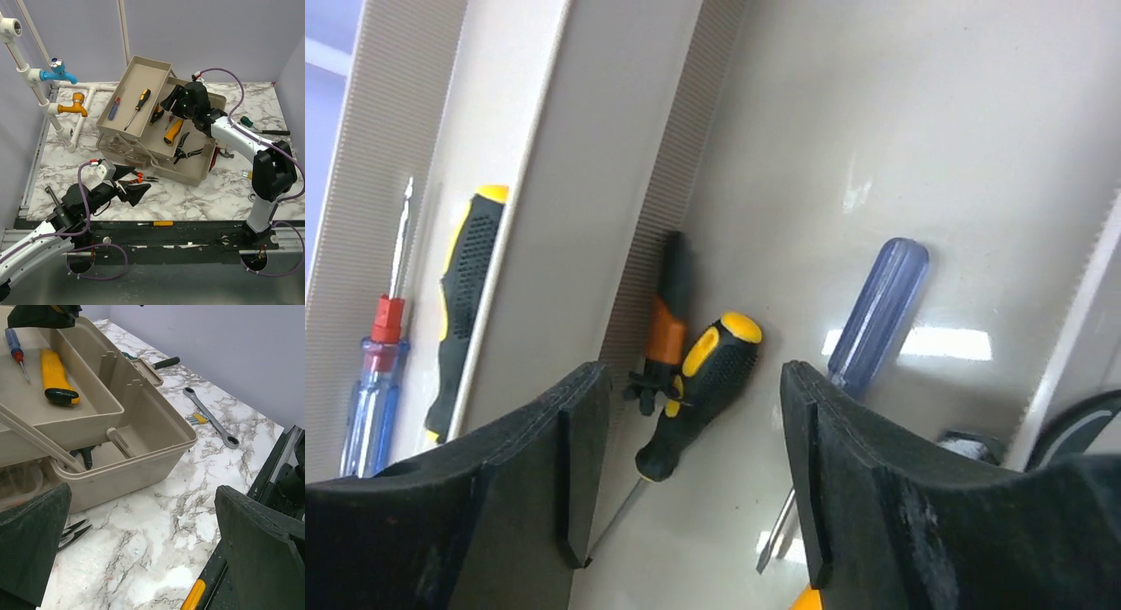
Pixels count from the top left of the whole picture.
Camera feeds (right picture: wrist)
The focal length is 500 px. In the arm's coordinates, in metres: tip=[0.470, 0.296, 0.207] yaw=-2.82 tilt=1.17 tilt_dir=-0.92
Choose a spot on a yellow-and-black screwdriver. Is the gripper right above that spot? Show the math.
Yellow-and-black screwdriver: at (698, 387)
Going straight down, the gripper lands at: (790, 378)
Error right in the image: about -0.026 m
Error up in the image: about -0.003 m
Image right, in the arm's axes = (cos(yaw), sin(yaw)) = (cos(-2.82), sin(-2.82)) = (-0.949, -0.316)
Image up, in the arm's axes = (-sin(yaw), cos(yaw)) = (0.316, -0.949)
Move = error right * image right + error up * image up = -0.026 * (-0.949, -0.316) + (-0.003) * (0.316, -0.949) = (0.024, 0.011) m
Goal = tip + move = (0.470, 0.296) + (0.024, 0.011) = (0.494, 0.307) m
Length of the move = sqrt(0.024^2 + 0.011^2) = 0.026 m
Lined up (within 0.02 m)? 0.026 >= 0.02, so no
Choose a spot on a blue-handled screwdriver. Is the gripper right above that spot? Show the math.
Blue-handled screwdriver: at (877, 312)
Going straight down, the gripper lands at: (790, 378)
Error right in the image: about 0.040 m
Error up in the image: about 0.020 m
Image right, in the arm's axes = (cos(yaw), sin(yaw)) = (cos(-2.82), sin(-2.82)) = (-0.949, -0.316)
Image up, in the arm's axes = (-sin(yaw), cos(yaw)) = (0.316, -0.949)
Move = error right * image right + error up * image up = 0.040 * (-0.949, -0.316) + 0.020 * (0.316, -0.949) = (-0.032, -0.032) m
Goal = tip + move = (0.470, 0.296) + (-0.032, -0.032) = (0.438, 0.264) m
Length of the move = sqrt((-0.032)^2 + (-0.032)^2) = 0.045 m
Lined up (within 0.02 m)? 0.045 >= 0.02, so no
